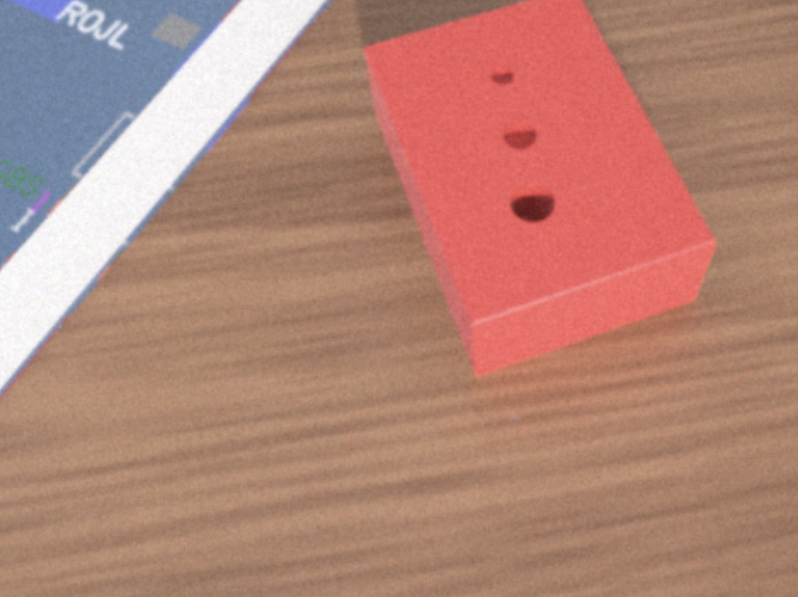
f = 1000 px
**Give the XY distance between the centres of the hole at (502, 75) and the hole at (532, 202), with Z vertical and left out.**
3.8 cm

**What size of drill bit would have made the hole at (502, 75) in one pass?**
0.6 cm

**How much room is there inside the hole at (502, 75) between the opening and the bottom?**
0.3 cm

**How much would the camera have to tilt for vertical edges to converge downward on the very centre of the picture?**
26°

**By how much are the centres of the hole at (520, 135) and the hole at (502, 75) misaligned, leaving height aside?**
1.9 cm

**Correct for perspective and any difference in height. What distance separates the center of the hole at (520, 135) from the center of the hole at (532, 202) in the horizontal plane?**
1.9 cm

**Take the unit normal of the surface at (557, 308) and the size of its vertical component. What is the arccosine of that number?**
90°

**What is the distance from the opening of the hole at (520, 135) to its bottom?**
0.4 cm

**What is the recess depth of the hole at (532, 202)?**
1.4 cm

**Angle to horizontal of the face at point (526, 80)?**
0°

